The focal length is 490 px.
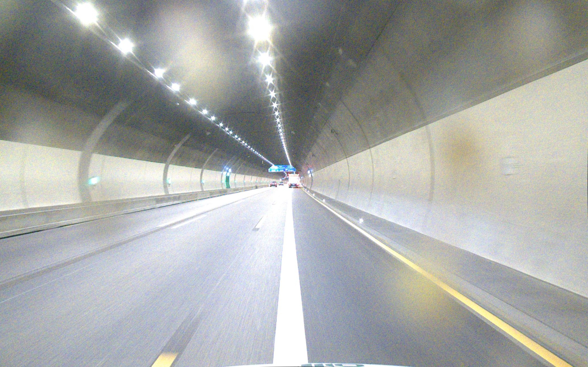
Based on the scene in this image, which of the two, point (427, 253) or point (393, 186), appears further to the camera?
point (393, 186)

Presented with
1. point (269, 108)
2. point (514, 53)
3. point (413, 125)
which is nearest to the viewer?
point (514, 53)

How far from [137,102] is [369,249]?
80.7 feet

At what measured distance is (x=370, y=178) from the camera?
82.2 ft

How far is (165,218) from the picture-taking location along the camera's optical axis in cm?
2042

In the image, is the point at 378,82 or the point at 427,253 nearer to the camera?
the point at 427,253

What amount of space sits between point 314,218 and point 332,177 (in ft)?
90.6

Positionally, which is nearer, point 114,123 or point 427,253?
point 427,253

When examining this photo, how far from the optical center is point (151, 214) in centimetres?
2248

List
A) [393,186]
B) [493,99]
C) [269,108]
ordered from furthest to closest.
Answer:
[269,108] → [393,186] → [493,99]

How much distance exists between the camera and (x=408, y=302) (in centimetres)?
640

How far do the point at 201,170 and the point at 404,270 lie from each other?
62490 millimetres

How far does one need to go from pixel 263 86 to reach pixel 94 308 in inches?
1155

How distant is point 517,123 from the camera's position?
8.85 meters

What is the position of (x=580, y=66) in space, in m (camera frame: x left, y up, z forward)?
(-3.86, 1.49, 6.77)

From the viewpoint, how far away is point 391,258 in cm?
1017

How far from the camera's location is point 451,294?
689 centimetres

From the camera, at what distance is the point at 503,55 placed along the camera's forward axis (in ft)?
28.3

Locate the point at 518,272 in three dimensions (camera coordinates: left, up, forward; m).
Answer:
(-3.52, -1.41, 7.92)

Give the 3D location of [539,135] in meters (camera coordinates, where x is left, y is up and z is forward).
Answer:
(-3.97, 0.72, 8.15)

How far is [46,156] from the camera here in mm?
25550

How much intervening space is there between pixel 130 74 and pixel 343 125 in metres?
12.1

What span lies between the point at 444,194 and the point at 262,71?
18.8m
